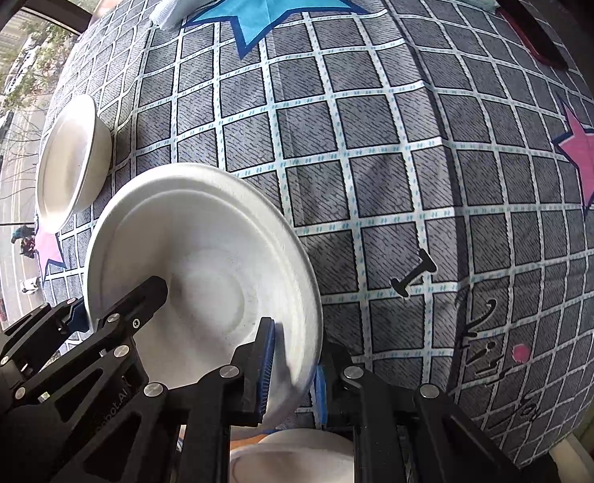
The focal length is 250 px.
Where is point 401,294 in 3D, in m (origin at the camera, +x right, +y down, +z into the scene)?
(0.073, 0.036, 0.159)

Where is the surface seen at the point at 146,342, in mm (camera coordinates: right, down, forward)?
(-108, 71, 144)

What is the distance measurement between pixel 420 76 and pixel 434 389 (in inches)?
8.38

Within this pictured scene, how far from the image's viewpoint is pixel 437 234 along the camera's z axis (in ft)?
0.506

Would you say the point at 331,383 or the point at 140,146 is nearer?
the point at 331,383

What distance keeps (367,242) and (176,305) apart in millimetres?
142

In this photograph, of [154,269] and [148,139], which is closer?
[154,269]

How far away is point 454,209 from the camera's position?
15.2cm

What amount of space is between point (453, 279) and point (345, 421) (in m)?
0.137

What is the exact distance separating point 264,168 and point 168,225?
7.9 cm

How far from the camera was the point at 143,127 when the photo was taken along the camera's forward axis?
0.642 ft

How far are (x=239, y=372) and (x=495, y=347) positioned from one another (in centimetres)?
20.4

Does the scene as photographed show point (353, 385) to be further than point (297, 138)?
No

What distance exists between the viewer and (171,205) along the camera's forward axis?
0.124 meters

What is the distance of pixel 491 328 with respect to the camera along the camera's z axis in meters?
0.145

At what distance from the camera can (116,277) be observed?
131 millimetres

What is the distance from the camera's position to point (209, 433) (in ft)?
0.148

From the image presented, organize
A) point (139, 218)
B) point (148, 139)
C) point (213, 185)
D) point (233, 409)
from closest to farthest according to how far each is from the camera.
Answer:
point (233, 409)
point (213, 185)
point (139, 218)
point (148, 139)

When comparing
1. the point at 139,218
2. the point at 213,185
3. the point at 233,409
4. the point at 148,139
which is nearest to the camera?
the point at 233,409

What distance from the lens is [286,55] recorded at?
170 mm

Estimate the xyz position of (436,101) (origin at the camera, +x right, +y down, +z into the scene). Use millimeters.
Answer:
(110, -113, 151)

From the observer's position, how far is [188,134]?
0.186 meters

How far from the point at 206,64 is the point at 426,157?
0.210 m
